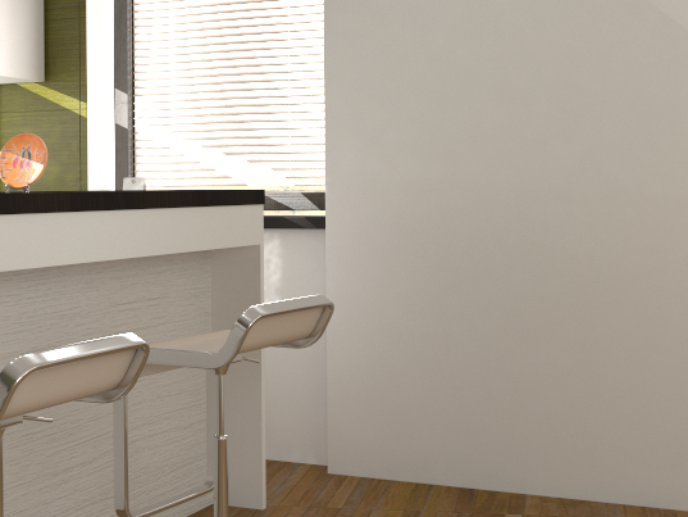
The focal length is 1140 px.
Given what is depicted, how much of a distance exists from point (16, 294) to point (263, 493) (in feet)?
4.30

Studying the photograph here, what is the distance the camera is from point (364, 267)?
4.47 m

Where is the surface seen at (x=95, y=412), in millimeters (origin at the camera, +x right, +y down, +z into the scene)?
(-763, 470, 3559)

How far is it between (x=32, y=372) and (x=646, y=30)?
2.70 m

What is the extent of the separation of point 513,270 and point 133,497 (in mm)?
1559

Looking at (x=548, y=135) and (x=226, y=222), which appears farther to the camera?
(x=548, y=135)

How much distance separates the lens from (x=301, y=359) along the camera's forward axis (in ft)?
15.6

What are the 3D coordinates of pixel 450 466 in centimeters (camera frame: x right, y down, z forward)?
(41, 79, 437)

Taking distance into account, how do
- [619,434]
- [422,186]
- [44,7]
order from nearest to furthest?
1. [619,434]
2. [422,186]
3. [44,7]

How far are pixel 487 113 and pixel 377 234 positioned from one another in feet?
2.11

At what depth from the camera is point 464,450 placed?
14.2 feet

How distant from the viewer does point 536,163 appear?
13.6 ft

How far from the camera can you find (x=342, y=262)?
4508mm

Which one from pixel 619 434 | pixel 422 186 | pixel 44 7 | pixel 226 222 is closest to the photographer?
pixel 226 222

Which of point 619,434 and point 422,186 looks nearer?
point 619,434

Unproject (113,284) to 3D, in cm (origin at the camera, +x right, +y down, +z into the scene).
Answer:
(-73, 8, 362)

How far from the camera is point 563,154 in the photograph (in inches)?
161

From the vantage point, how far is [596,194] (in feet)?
13.3

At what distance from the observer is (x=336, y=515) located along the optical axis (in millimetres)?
4024

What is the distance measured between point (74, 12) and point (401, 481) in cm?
254

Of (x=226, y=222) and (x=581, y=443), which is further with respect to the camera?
(x=581, y=443)

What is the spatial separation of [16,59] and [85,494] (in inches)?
90.0

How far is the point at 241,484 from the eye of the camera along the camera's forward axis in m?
4.13
